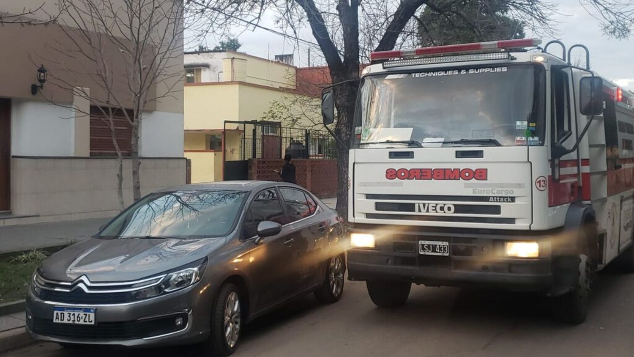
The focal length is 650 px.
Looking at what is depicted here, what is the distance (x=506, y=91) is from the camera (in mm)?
6391

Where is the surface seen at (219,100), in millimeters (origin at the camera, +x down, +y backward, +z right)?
(-3166, -26438, -3977)

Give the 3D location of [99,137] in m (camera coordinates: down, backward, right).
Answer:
(-0.97, -15.45, -5.19)

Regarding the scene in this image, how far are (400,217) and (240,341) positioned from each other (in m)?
2.04

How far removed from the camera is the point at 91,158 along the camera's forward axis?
48.8 feet

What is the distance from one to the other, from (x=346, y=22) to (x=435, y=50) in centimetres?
665

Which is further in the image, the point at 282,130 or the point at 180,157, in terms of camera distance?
the point at 282,130

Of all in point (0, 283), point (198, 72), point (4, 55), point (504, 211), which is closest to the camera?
point (504, 211)

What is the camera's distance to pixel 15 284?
308 inches

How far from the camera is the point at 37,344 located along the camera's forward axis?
6.50 meters

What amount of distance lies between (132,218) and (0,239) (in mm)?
5786

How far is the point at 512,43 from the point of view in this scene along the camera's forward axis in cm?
648

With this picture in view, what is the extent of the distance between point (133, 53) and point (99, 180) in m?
5.51

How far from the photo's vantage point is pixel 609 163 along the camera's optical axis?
26.5ft

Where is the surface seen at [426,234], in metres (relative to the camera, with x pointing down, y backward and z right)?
(0.56, -6.51, 1.10)

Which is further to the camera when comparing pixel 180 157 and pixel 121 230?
pixel 180 157

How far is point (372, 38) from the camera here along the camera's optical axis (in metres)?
15.3

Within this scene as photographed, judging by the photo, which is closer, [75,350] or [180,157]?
[75,350]

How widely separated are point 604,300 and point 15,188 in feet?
37.4

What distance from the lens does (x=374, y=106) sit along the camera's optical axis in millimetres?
7008

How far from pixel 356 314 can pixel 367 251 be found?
116 cm

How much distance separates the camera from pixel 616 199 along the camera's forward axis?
27.7 feet

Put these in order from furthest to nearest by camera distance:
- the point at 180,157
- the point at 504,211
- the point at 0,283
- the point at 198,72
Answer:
the point at 198,72
the point at 180,157
the point at 0,283
the point at 504,211
